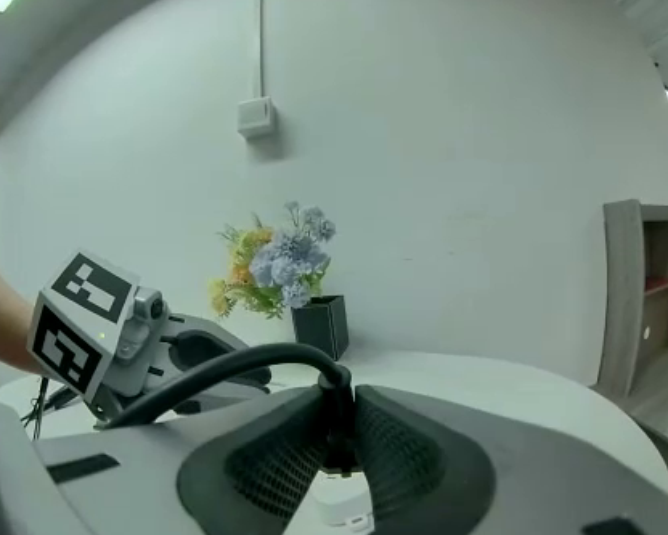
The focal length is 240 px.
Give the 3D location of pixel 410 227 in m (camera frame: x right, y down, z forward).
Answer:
(0.186, -0.098, 0.572)

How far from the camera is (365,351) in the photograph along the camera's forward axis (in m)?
0.51

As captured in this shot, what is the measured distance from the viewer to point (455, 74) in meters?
0.53

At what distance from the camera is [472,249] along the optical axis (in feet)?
1.85

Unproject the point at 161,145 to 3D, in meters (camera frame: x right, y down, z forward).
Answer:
(-0.525, -0.366, 0.601)

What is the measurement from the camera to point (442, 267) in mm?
574

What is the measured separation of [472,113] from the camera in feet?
1.76

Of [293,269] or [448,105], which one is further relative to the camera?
[448,105]

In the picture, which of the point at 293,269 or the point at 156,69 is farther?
the point at 156,69

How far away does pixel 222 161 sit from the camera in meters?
0.59

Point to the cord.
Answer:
[224, 371]

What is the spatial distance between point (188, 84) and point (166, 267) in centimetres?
57.0

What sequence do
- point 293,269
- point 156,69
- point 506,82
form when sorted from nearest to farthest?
point 293,269
point 506,82
point 156,69

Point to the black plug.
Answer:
(334, 426)

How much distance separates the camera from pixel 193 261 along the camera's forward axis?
0.61 metres

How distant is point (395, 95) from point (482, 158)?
284 mm

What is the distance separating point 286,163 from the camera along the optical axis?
1.898ft

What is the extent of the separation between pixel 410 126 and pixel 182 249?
696 mm

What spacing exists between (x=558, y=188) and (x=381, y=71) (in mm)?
610
